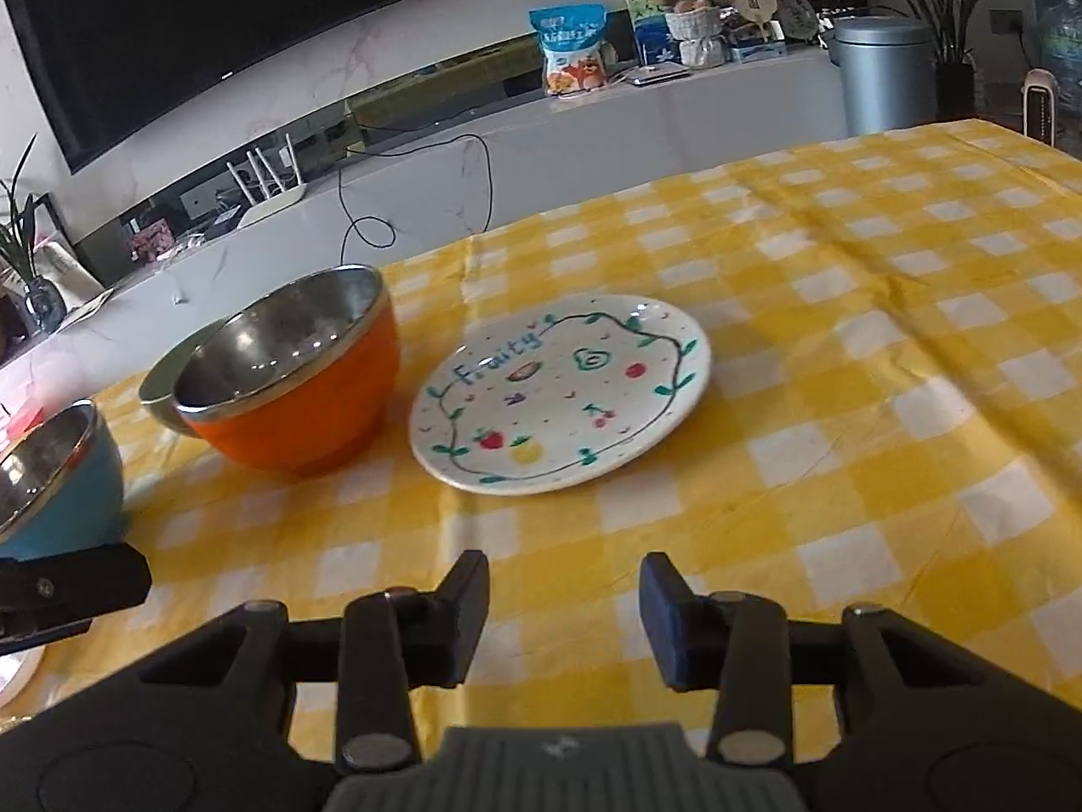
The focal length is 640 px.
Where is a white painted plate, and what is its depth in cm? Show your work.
Pixel: (564, 391)
Endpoints: (411, 443), (708, 346)
Apparent size = sqrt((708 - 411)**2 + (443 - 346)**2) = 312 px
Physical size ~ 13.9 cm
Distance = focal length * physical size / apparent size = 640 * 13.9 / 312 = 28.5 cm
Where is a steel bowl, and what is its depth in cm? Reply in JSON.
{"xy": [289, 388], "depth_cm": 24.9}
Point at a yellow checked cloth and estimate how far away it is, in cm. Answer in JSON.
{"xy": [975, 353], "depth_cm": 24.0}
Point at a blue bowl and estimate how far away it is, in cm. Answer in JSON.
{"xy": [54, 492], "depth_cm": 25.2}
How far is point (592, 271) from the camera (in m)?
0.395
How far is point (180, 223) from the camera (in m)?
1.570
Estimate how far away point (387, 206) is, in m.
1.397
